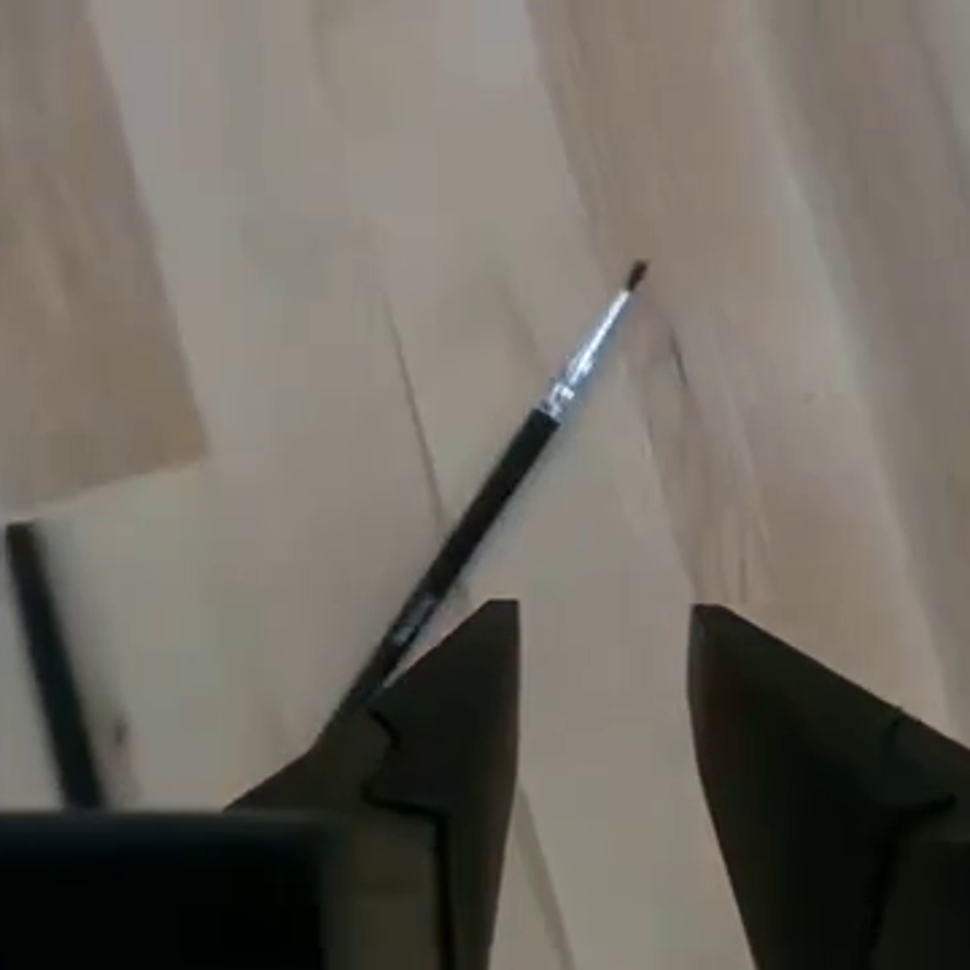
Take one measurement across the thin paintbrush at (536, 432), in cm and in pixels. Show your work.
True span ≈ 11.2 cm
Endpoints: (343, 718), (645, 272)
Apparent span = √((645 - 343)² + (718 - 272)²) = 539 px
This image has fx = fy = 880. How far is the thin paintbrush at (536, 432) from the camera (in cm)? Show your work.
Depth = focal length × true span / apparent span = 880 × 11.2 / 539 = 18.3 cm
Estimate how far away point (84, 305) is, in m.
0.185
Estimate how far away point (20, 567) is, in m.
0.184
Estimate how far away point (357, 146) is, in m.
0.185
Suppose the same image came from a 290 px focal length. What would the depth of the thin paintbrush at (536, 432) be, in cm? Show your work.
Depth = focal length × true span / apparent span = 290 × 11.2 / 539 = 6.0 cm
